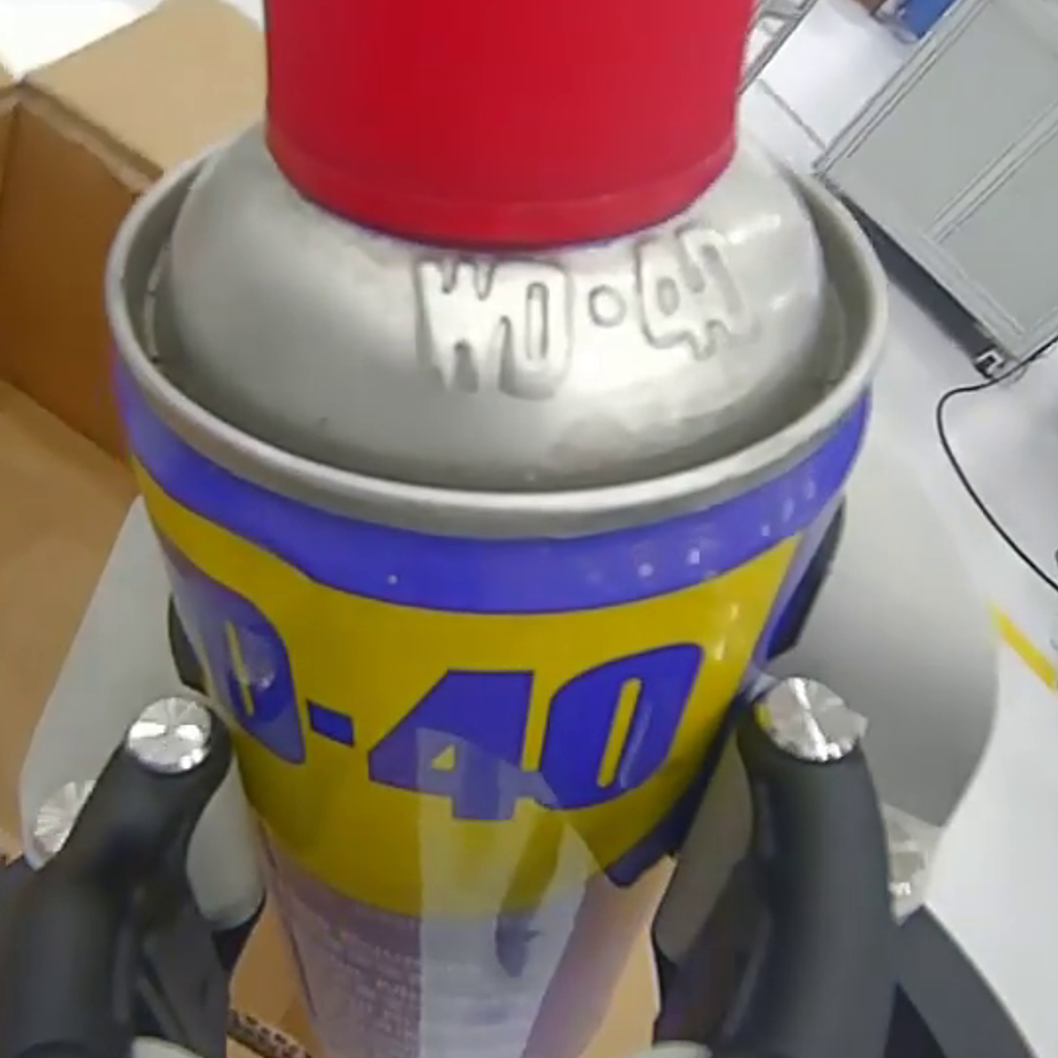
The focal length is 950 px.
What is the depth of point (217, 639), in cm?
8.3
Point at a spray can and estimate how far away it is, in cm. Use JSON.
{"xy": [491, 373], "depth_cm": 6.3}
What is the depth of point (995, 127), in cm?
282.8
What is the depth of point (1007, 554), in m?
2.34
